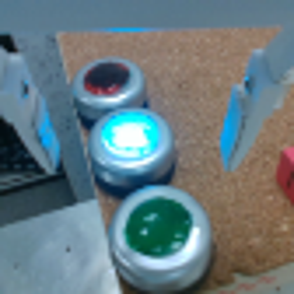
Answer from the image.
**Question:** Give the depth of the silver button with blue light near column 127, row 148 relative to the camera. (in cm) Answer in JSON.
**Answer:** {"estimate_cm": 27.1}

